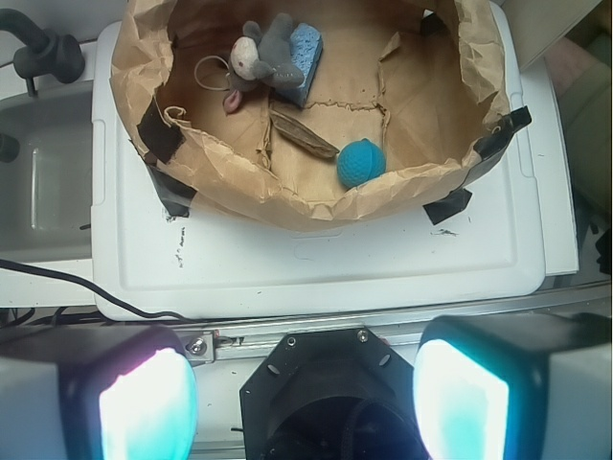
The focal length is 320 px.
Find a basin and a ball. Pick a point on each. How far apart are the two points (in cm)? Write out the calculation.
Basin: pixel (43, 182), depth ≈ 34.6 cm
Ball: pixel (361, 161), depth ≈ 24.7 cm
Gap across the image ≈ 34.1 cm
Depth gap = 34.6 - 24.7 = 9.9 cm
Straight-line distance = sqrt(gap across the image^2 + depth gap^2) = sqrt(34.1^2 + 9.9^2) = 35.5 cm
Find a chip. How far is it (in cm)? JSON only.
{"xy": [304, 137], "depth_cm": 27.8}
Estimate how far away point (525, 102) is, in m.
0.287
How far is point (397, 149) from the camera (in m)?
0.273
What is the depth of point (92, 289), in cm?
28.5
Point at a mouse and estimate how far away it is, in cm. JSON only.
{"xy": [261, 53], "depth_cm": 24.5}
